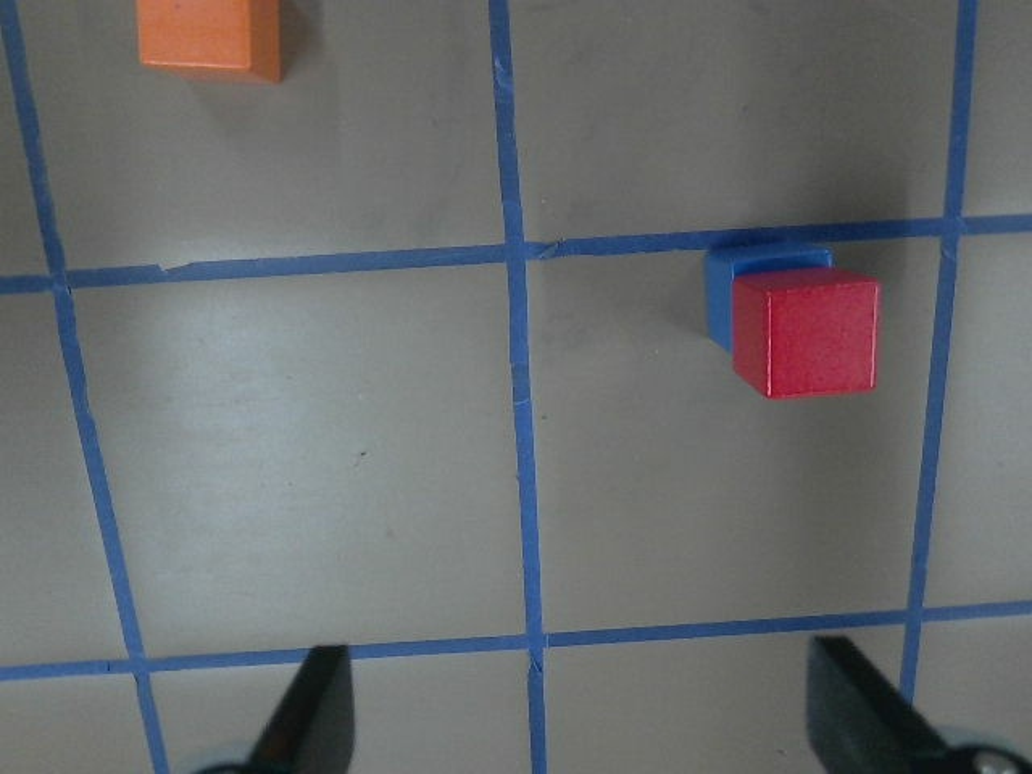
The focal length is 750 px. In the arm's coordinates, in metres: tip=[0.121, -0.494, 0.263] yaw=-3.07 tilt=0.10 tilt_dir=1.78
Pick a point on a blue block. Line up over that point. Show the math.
Blue block: at (729, 262)
Spot straight below the gripper: (535, 398)
Error right in the picture ≈ 0.095 m
Error up in the picture ≈ 0.077 m
Picture right, in the arm's axes = (cos(yaw), sin(yaw)) = (cos(-3.07), sin(-3.07)) = (-0.997, -0.072)
Picture up, in the arm's axes = (-sin(yaw), cos(yaw)) = (0.072, -0.997)
Move = error right * picture right + error up * picture up = 0.095 * (-0.997, -0.072) + 0.077 * (0.072, -0.997) = (-0.089, -0.084) m
New position = tip + move = (0.121, -0.494) + (-0.089, -0.084) = (0.032, -0.578) m
Length of the move = sqrt((-0.089)^2 + (-0.084)^2) = 0.122 m
Lined up before the move (within 0.02 m)? 0.122 >= 0.02, so no
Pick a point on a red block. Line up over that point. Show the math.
Red block: at (803, 321)
Spot straight below the gripper: (535, 398)
Error right in the picture ≈ 0.114 m
Error up in the picture ≈ 0.053 m
Picture right, in the arm's axes = (cos(yaw), sin(yaw)) = (cos(-3.07), sin(-3.07)) = (-0.997, -0.072)
Picture up, in the arm's axes = (-sin(yaw), cos(yaw)) = (0.072, -0.997)
Move = error right * picture right + error up * picture up = 0.114 * (-0.997, -0.072) + 0.053 * (0.072, -0.997) = (-0.110, -0.061) m
New position = tip + move = (0.121, -0.494) + (-0.110, -0.061) = (0.011, -0.555) m
Length of the move = sqrt((-0.110)^2 + (-0.061)^2) = 0.126 m
Lined up before the move (within 0.02 m)? 0.126 >= 0.02, so no
